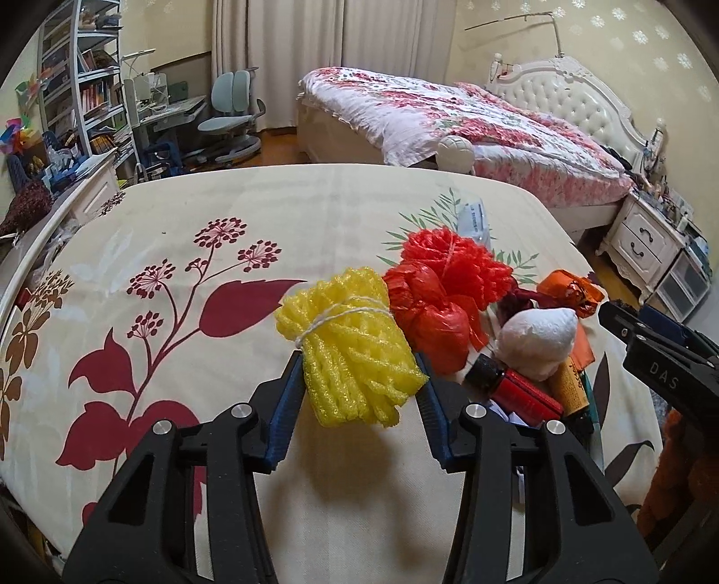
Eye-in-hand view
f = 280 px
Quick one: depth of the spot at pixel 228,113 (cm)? I'd say 183.6 centimetres.
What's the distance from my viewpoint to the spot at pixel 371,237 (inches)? Around 10.1 inches.
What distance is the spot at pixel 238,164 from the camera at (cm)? The spot at pixel 238,164 sits about 189.6 centimetres away.
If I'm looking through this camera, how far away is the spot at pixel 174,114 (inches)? 50.0 inches.
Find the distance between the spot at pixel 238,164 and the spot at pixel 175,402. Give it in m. Straight line: 2.230 metres.
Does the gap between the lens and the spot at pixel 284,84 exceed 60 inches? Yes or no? Yes
